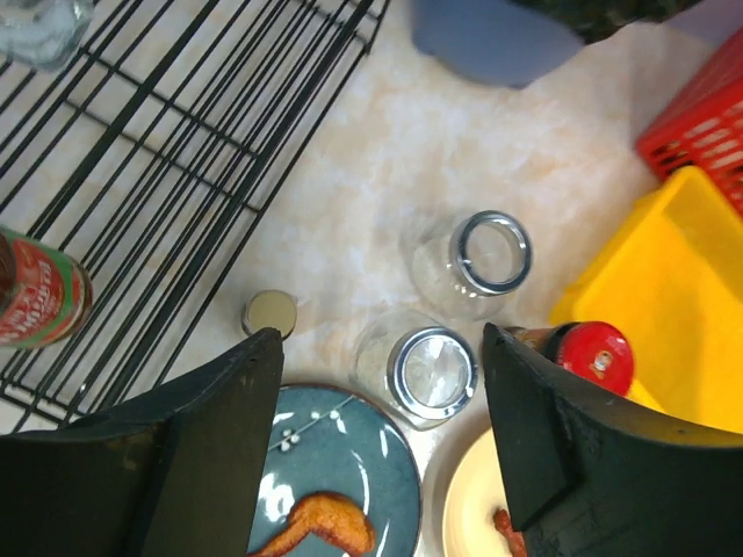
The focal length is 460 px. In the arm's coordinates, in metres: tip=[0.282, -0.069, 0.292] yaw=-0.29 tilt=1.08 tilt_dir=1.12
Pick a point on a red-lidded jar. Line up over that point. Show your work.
Red-lidded jar: pixel (592, 348)
Going straight down, the gripper lands at: (293, 355)
Offset right in the image ≈ 0.207 m
Offset up in the image ≈ 0.004 m
Image right, in the arm's axes = (cos(yaw), sin(yaw)) = (cos(-0.29), sin(-0.29)) = (0.958, -0.286)
Image up, in the arm's axes = (-sin(yaw), cos(yaw)) = (0.286, 0.958)
Move = offset right · image right + offset up · image up = 0.207 · (0.958, -0.286) + 0.004 · (0.286, 0.958) = (0.199, -0.055) m
Goal = tip + move = (0.282, -0.069) + (0.199, -0.055) = (0.481, -0.124) m
Distance to move = √(0.199² + (-0.055)²) = 0.206 m
Lined up before moving (within 0.02 m)? 0.206 ≥ 0.02, so no
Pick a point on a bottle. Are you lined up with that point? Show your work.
Bottle: pixel (44, 284)
Going straight down, the gripper lands at: (293, 355)
Offset right in the image ≈ -0.126 m
Offset up in the image ≈ 0.024 m
Image right, in the arm's axes = (cos(yaw), sin(yaw)) = (cos(-0.29), sin(-0.29)) = (0.958, -0.286)
Image up, in the arm's axes = (-sin(yaw), cos(yaw)) = (0.286, 0.958)
Move = offset right · image right + offset up · image up = -0.126 · (0.958, -0.286) + 0.024 · (0.286, 0.958) = (-0.114, 0.059) m
Goal = tip + move = (0.282, -0.069) + (-0.114, 0.059) = (0.168, -0.010) m
Distance to move = √((-0.114)² + 0.059²) = 0.128 m
Lined up (within 0.02 m)? 0.128 ≥ 0.02, so no
